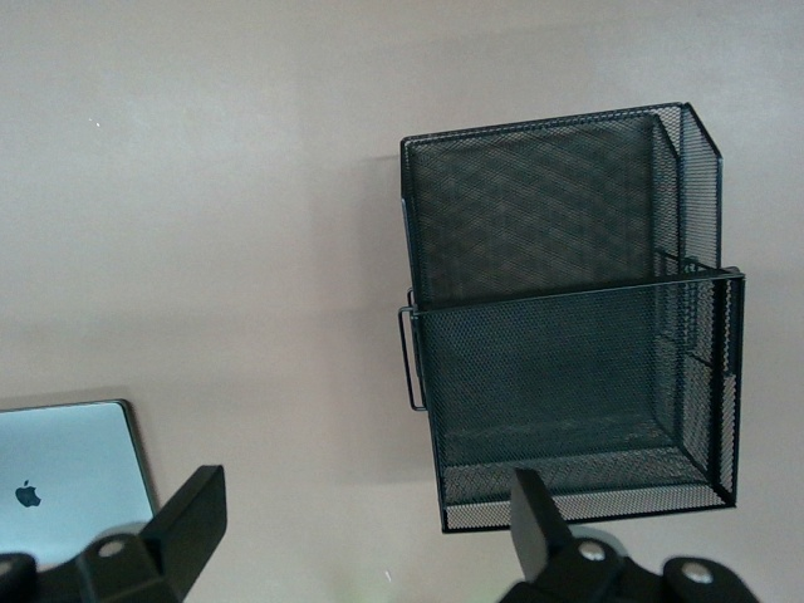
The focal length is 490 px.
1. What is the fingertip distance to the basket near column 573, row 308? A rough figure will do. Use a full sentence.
Distance from the claw tips to the basket near column 573, row 308 is estimated at 404 mm.
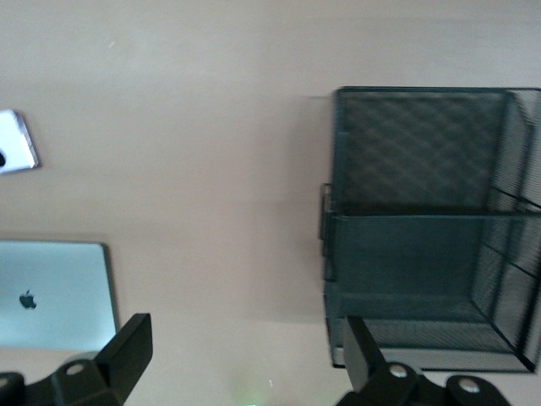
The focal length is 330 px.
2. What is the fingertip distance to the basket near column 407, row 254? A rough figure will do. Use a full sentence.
Distance from the claw tips to the basket near column 407, row 254 is estimated at 417 mm.
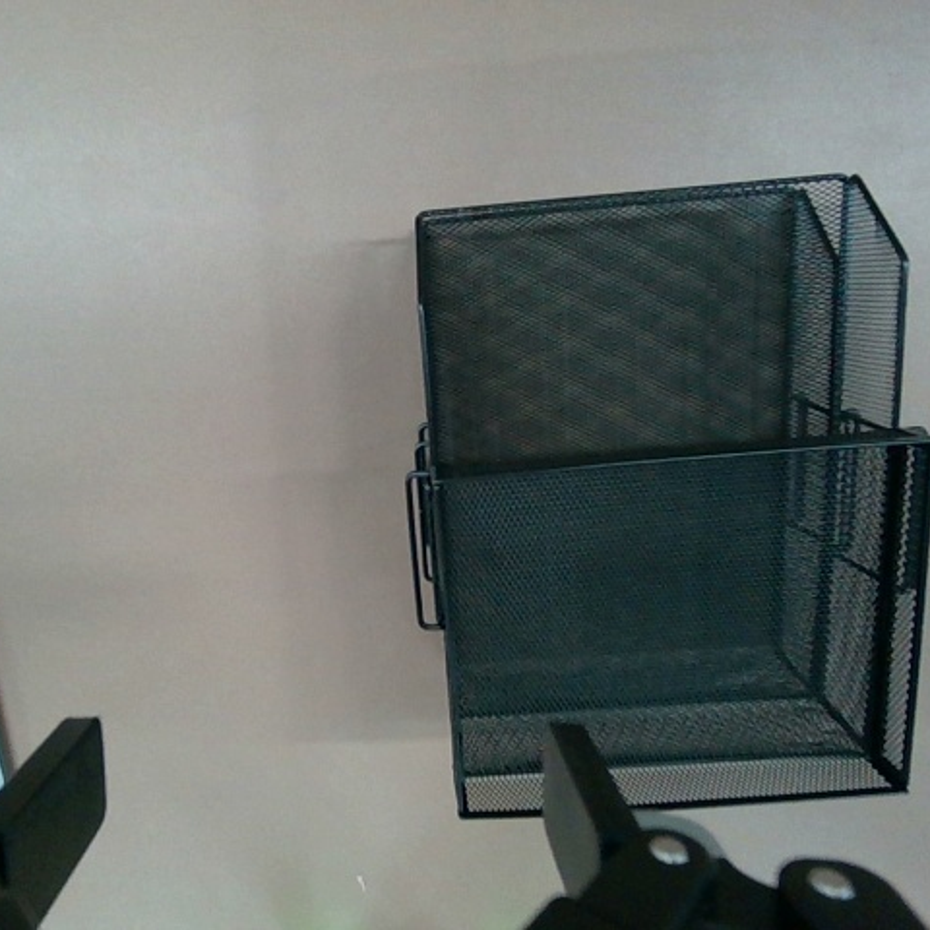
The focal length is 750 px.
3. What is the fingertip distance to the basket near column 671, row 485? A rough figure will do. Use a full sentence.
Distance from the claw tips to the basket near column 671, row 485 is estimated at 419 mm.
